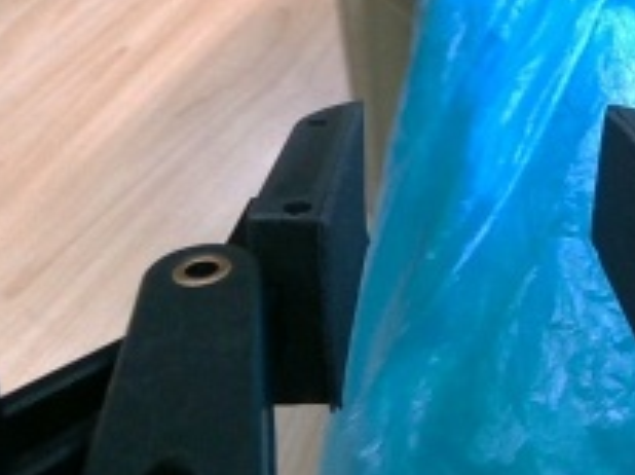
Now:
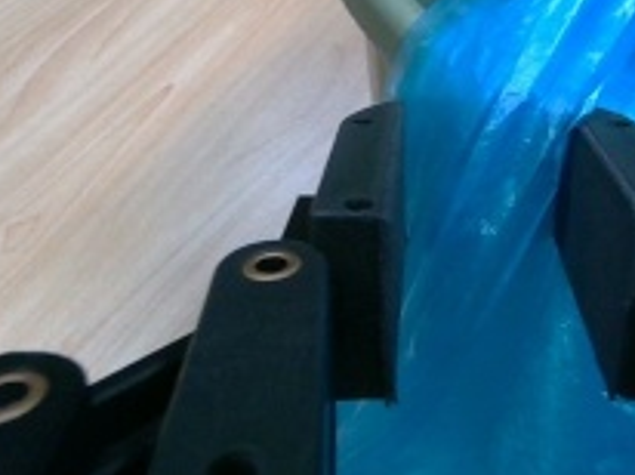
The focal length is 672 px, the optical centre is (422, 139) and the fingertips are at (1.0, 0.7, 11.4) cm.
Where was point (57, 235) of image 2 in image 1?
[18, 179]
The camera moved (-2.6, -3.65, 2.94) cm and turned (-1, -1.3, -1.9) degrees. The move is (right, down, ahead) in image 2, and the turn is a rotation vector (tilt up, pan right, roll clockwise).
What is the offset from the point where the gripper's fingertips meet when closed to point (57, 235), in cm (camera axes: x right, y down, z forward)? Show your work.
Same point in image 1: (18, 179)
Lens distortion: small
With the camera's turn undone = (18, 179) rotated by (1, 1.3, 1.9) degrees = (38, 154)
Parallax in y = 154 - 235 = -81 px
Pixels from centre = 154 - 139 = 15 px
Depth = (focal length · move down - pixels from centre · move ahead) / parallax = (672 · (-3.65) - 15 · 2.94) / (-81) = (-2452.8 - 44.1) / (-81) = -2496.9 / (-81) = 30.8 cm
Right of the camera = (x - centre x) · depth / focal length = (57 - 422) · 30.8 / 672 = -16.7 cm
Down from the camera = (y - centre y) · depth / focal length = (235 - 139) · 30.8 / 672 = 4.4 cm
From the fingertips = (right, down, depth) - fingertips = (-16.7, 4.4, 30.8) - (1.0, 0.7, 11.4) = (-17.7, 3.7, 19.4) cm
Would closing now pinch that exact spot? no
